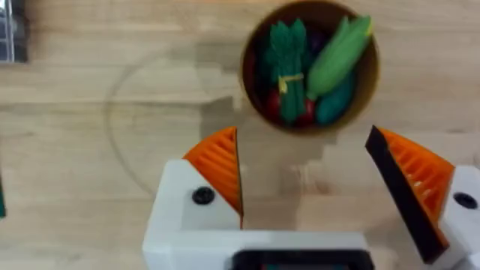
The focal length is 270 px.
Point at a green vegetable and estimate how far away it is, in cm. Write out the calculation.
Position in the image: (340, 55)
Edge pixels: (311, 99), (365, 16)
Apparent size = √((365 − 311)² + (99 − 16)²) = 99 px
True size ≈ 10.2 cm
Depth = focal length × true size / apparent size = 270 × 10.2 / 99 = 27.8 cm
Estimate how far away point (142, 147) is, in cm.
38.2
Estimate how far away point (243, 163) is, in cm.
38.4
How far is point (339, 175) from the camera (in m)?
0.39
